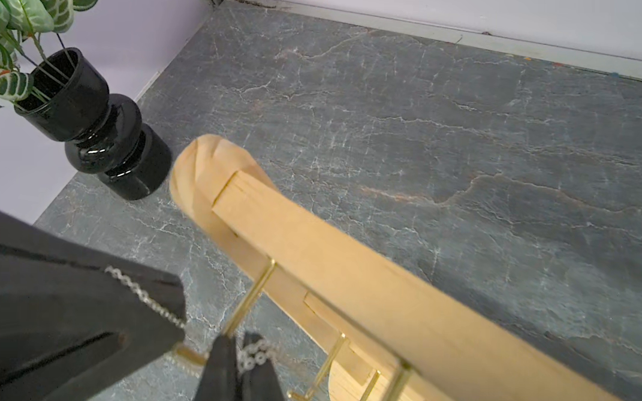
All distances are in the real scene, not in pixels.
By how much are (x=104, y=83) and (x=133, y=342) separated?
0.390 meters

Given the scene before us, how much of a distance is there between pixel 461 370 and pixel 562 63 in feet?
1.387

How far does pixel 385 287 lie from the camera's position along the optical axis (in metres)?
0.100

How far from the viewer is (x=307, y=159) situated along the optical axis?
458 mm

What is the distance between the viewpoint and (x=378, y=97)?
1.534 ft

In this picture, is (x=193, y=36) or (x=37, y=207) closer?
(x=37, y=207)

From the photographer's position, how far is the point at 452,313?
96 mm

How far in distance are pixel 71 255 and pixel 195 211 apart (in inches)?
1.43

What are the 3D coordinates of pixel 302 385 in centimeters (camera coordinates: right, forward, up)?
(-2.0, 36.0, -13.8)

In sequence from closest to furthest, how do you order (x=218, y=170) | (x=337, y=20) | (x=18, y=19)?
(x=218, y=170)
(x=18, y=19)
(x=337, y=20)

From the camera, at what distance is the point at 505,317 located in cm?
35.0

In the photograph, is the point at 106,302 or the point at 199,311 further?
the point at 199,311

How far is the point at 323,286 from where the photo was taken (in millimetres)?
102

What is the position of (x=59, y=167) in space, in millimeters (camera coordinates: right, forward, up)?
(-398, 550, 43)

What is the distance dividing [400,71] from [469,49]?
0.236 feet

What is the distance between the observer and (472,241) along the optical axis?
378mm

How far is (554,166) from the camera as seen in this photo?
38.9 cm

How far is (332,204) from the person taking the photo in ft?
1.397

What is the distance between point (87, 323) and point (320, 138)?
0.393 meters

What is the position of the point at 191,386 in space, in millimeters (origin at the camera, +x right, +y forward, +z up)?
(-122, 382, -157)

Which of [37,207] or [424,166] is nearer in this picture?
[424,166]

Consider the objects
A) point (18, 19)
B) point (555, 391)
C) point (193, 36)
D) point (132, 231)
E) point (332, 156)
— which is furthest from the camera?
point (193, 36)

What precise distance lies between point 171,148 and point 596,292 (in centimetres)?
44.8
